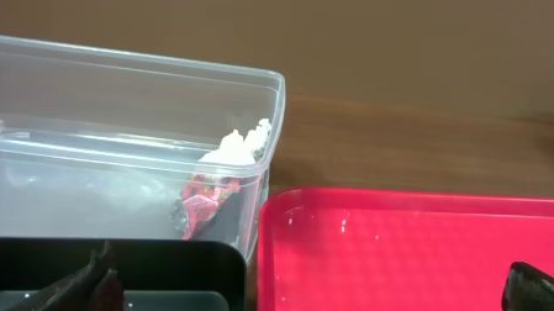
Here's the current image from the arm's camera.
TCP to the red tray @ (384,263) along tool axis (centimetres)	18.6
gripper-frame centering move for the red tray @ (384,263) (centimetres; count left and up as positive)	-6.1, -16.7
